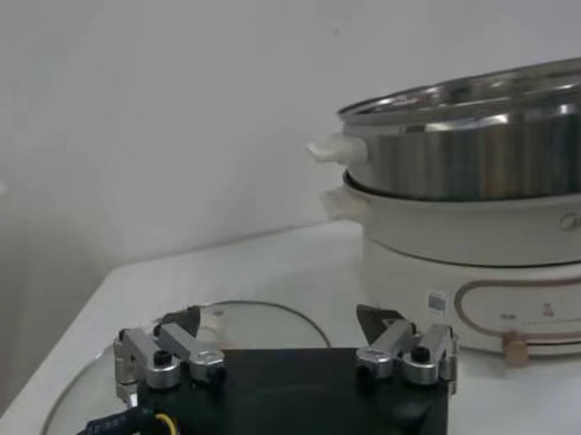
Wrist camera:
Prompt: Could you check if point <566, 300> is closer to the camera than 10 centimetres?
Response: Nope.

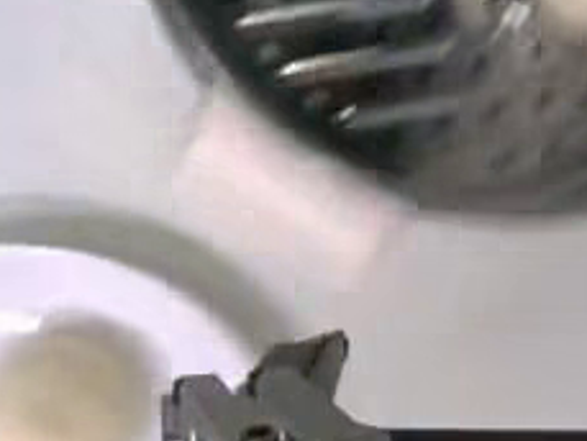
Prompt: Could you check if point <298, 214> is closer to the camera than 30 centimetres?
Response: Nope.

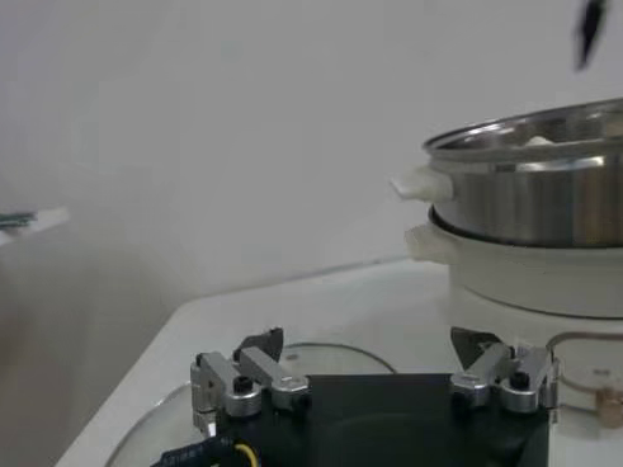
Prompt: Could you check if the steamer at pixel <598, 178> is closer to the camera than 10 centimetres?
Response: Nope.

